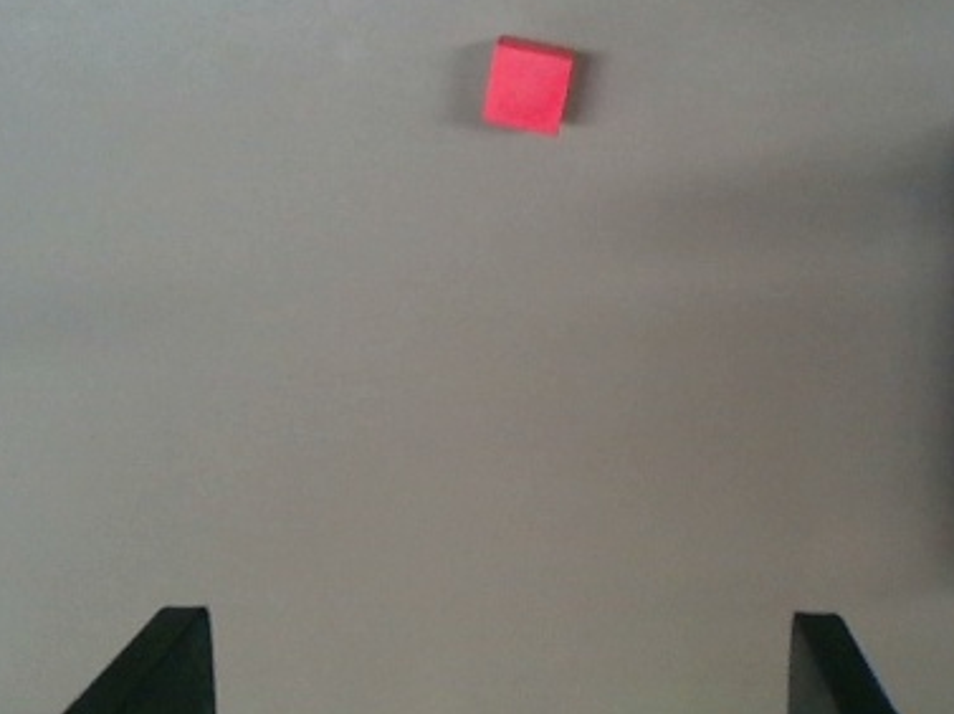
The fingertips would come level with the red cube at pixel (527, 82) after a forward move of 0.273 m.
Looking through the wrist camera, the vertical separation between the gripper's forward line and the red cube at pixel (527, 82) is 0.135 m up.
